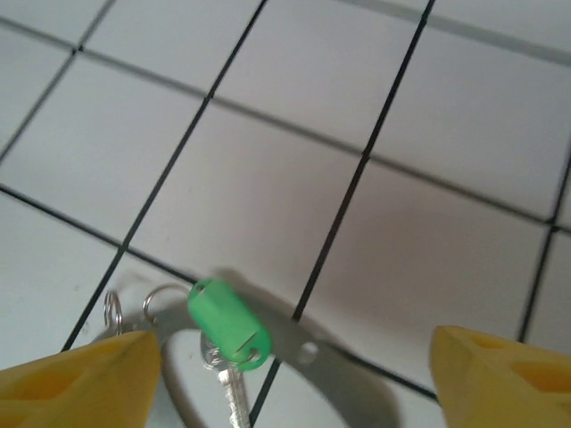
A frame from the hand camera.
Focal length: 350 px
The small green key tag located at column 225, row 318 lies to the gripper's left.
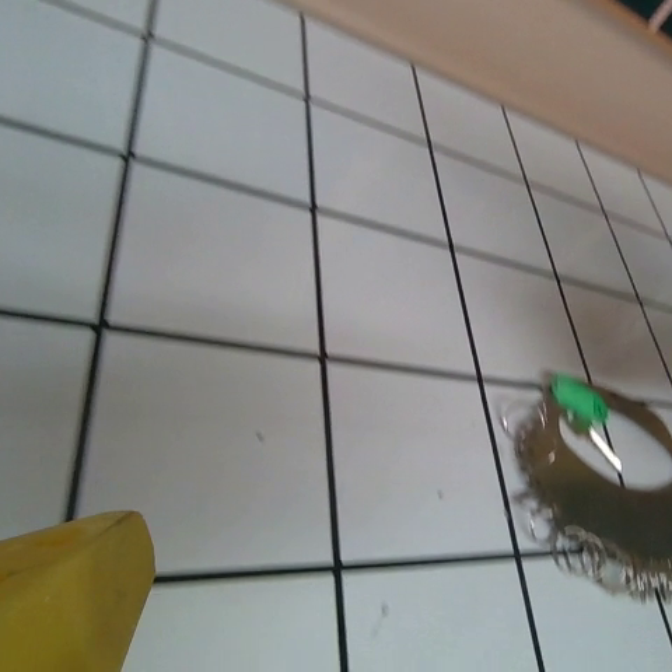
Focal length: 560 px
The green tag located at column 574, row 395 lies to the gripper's right.
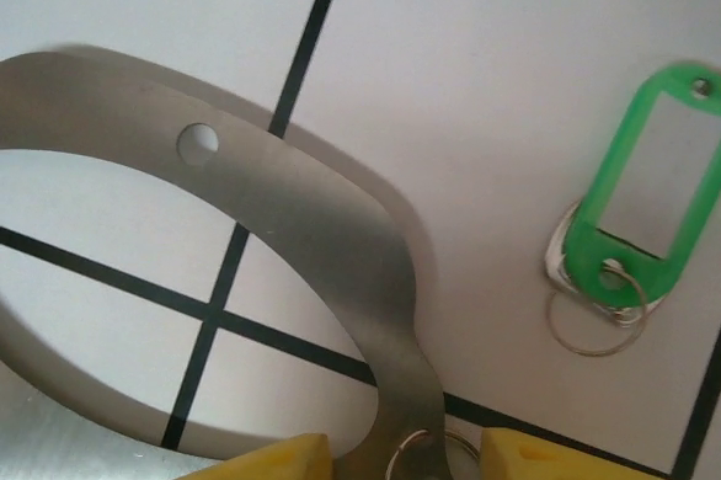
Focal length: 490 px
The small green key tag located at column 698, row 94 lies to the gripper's right.
